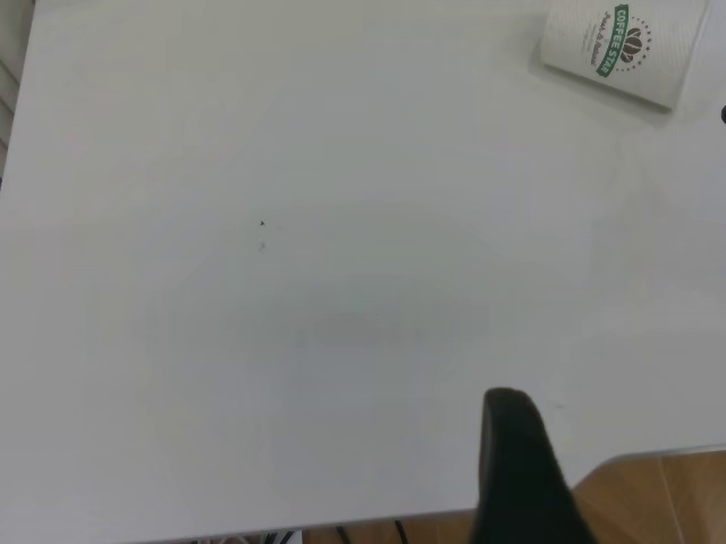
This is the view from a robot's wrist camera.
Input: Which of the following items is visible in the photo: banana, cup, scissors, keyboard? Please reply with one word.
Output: Cup
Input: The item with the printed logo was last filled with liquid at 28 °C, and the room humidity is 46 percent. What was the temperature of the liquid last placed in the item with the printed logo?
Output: 28 °C
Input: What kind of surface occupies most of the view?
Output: A plain white tabletop
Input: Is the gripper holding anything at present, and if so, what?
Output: The gripper does not appear to be holding anything.
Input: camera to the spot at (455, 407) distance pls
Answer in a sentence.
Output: The camera depth at the spot at (455, 407) is 48.2 centimeters.
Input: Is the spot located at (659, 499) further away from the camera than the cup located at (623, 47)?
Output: yep
